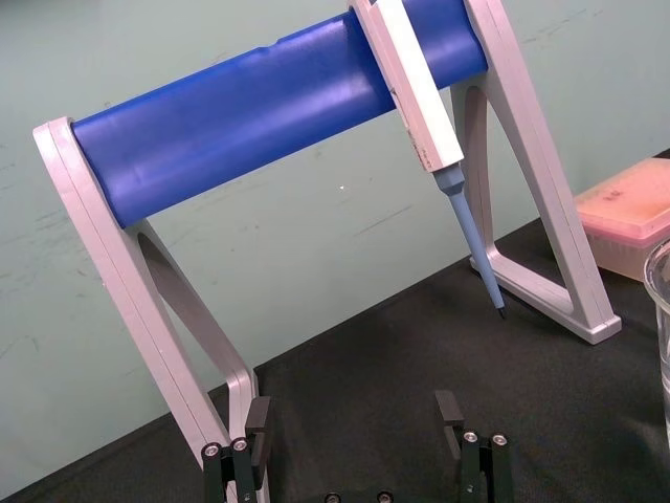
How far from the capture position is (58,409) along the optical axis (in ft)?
2.216

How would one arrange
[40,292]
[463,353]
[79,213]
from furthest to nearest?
[40,292] → [463,353] → [79,213]

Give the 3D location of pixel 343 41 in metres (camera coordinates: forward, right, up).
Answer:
(0.266, 0.003, 0.135)

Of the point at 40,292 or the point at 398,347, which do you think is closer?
the point at 398,347

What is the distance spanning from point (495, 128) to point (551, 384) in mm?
572

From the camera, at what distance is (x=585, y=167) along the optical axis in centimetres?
79.0

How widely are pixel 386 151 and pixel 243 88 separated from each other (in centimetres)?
43.0

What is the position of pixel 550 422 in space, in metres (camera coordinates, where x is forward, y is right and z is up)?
(0.241, 0.124, -0.100)

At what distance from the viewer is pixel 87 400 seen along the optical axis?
2.229 ft

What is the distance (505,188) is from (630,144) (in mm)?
284

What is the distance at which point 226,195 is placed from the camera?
634 mm

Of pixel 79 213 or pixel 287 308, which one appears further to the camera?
pixel 287 308

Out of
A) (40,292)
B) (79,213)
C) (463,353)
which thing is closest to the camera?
(79,213)

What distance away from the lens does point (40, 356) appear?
644mm

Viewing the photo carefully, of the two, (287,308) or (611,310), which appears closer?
(611,310)

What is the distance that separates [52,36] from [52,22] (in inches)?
0.64

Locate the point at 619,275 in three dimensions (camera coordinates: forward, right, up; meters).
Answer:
(0.319, 0.218, -0.018)

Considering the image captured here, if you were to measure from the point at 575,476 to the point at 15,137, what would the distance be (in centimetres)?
70.6

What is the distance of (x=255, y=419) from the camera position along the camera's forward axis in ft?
0.560

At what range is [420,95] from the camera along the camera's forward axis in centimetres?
23.3

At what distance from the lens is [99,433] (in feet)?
2.292

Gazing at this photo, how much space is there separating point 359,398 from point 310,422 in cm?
4.3

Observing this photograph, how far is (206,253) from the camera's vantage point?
0.655 meters
